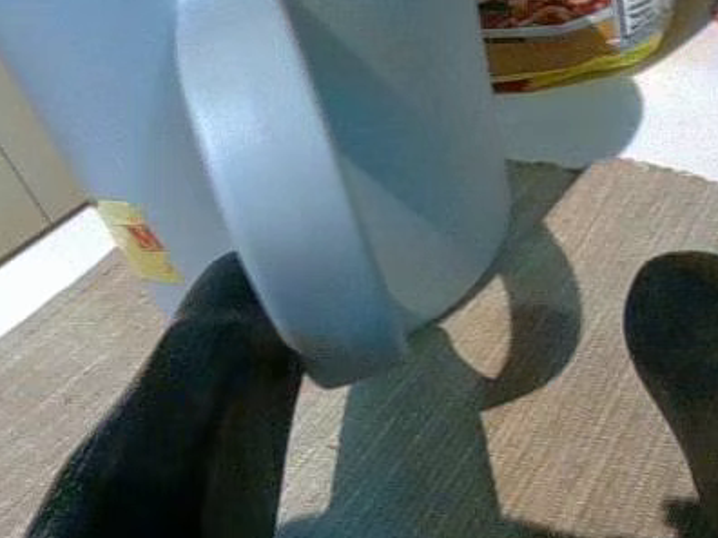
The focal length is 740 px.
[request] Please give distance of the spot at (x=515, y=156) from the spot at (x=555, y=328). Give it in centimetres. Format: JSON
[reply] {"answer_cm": 5.9}
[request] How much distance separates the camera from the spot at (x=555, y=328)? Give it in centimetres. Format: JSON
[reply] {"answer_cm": 13.0}
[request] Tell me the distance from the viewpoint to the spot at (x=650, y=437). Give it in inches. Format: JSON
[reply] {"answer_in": 4.2}
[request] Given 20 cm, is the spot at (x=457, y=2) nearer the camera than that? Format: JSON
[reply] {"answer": true}
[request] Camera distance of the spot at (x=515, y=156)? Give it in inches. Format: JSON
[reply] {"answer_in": 6.9}
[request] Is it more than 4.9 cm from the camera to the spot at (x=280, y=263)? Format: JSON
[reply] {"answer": true}
